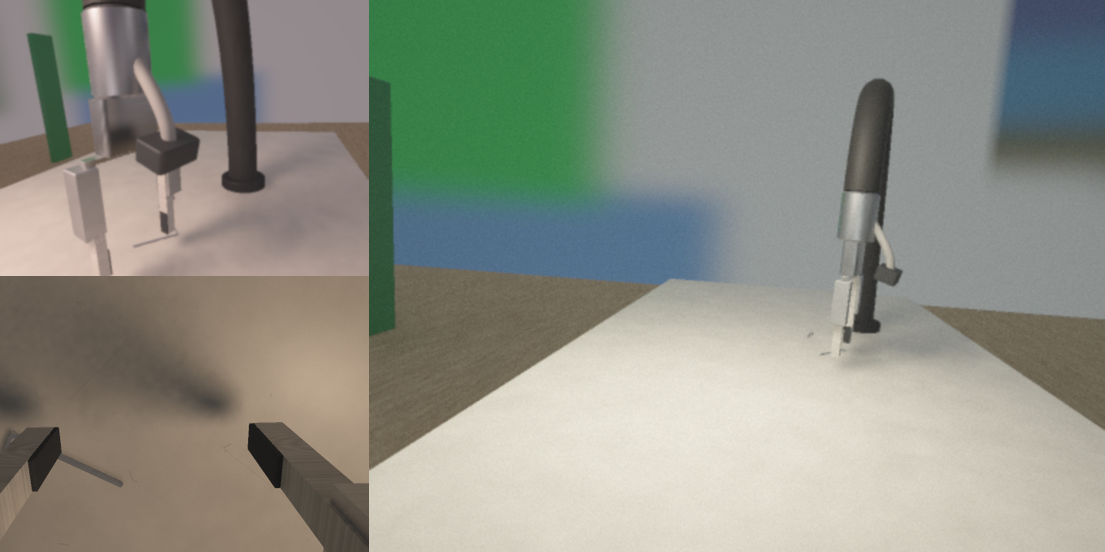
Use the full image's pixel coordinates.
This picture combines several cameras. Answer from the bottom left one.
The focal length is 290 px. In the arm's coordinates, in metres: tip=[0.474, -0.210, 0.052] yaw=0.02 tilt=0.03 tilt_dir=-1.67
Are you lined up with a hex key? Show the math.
Hex key: at (72, 463)
Spot straight below the gripper: (153, 418)
Offset right in the image ≈ -0.044 m
Offset up in the image ≈ -0.024 m
Image right, in the arm's axes = (cos(yaw), sin(yaw)) = (cos(0.02), sin(0.02)) = (1.000, 0.020)
Image up, in the arm's axes = (-sin(yaw), cos(yaw)) = (-0.020, 1.000)
Move = offset right × image right + offset up × image up = -0.044 × (1.000, 0.020) + (-0.024) × (-0.020, 1.000) = (-0.044, -0.025) m
New position = tip + move = (0.474, -0.210) + (-0.044, -0.025) = (0.430, -0.235) m
Distance to move = √((-0.044)² + (-0.025)²) = 0.051 m
Lined up (within 0.02 m)? 0.051 ≥ 0.02, so no
